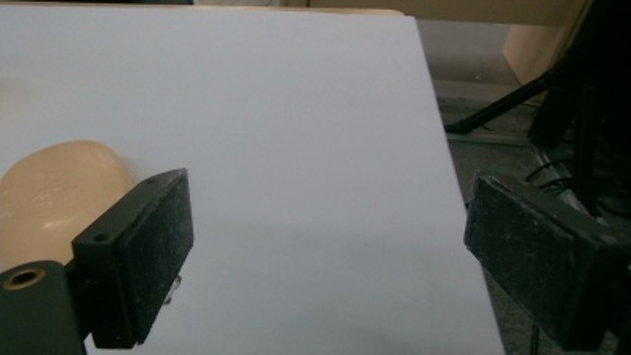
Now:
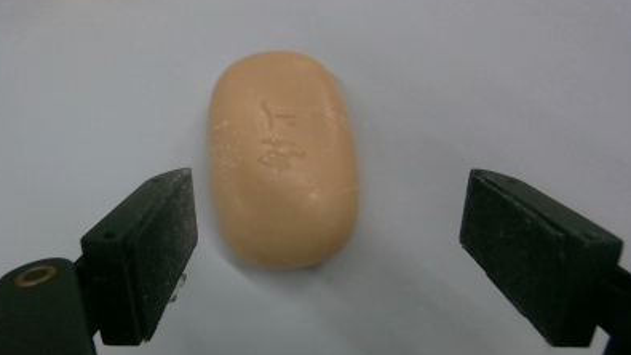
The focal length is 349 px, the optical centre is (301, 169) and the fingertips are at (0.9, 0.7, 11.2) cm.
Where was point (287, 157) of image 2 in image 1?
[61, 191]
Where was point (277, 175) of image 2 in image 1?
[52, 204]
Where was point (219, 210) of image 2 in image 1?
out of view
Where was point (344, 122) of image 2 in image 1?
[116, 164]
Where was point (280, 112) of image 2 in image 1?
[55, 169]
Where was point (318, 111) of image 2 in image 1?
[90, 160]
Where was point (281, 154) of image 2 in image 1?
[56, 191]
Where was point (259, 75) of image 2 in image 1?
[39, 156]
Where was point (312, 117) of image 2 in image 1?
[84, 164]
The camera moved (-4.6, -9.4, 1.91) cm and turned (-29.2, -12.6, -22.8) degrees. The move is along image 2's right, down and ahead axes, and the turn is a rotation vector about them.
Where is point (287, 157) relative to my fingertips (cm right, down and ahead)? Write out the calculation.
Same point in image 1: (61, 191)
Lens distortion: small
Corrected for the turn = (61, 191) rotated by (29.2, 12.6, 22.8) degrees = (178, -75)
Shift in y = -75 − 157 = -232 px
Pixels from centre = -75 − 169 = -244 px
Depth = (focal length × move down − pixels from centre × move ahead) ÷ shift = (349 × (-9.4) − (-244) × 1.91) ÷ (-232) = (-3280.6 − (-466.04)) ÷ (-232) = -2814.56 ÷ (-232) = 12.1 cm
Right of the camera = (x − centre x) × depth ÷ focal length = (287 − 301) × 12.1 ÷ 349 = -0.5 cm
Down from the camera = (y − centre y) × depth ÷ focal length = (157 − 169) × 12.1 ÷ 349 = -0.4 cm
Offset = (right, down, depth) − fingertips = (-0.5, -0.4, 12.1) − (0.9, 0.7, 11.2) = (-1.4, -1.1, 0.9) cm
Would the fingertips close on that exact spot? maybe
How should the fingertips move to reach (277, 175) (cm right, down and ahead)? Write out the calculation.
Same point in image 1: (52, 204)
Lens distortion: small
Corrected for the turn = (52, 204) rotated by (29.2, 12.6, 22.8) degrees = (168, -63)
Shift in y = -63 − 175 = -238 px
Pixels from centre = -63 − 169 = -232 px
Depth = (focal length × move down − pixels from centre × move ahead) ÷ shift = (349 × (-9.4) − (-232) × 1.91) ÷ (-238) = (-3280.6 − (-443.12)) ÷ (-238) = -2837.48 ÷ (-238) = 11.9 cm
Right of the camera = (x − centre x) × depth ÷ focal length = (277 − 301) × 11.9 ÷ 349 = -0.8 cm
Down from the camera = (y − centre y) × depth ÷ focal length = (175 − 169) × 11.9 ÷ 349 = 0.2 cm
Offset = (right, down, depth) − fingertips = (-0.8, 0.2, 11.9) − (0.9, 0.7, 11.2) = (-1.7, -0.5, 0.7) cm
Would the fingertips close on that exact spot? maybe
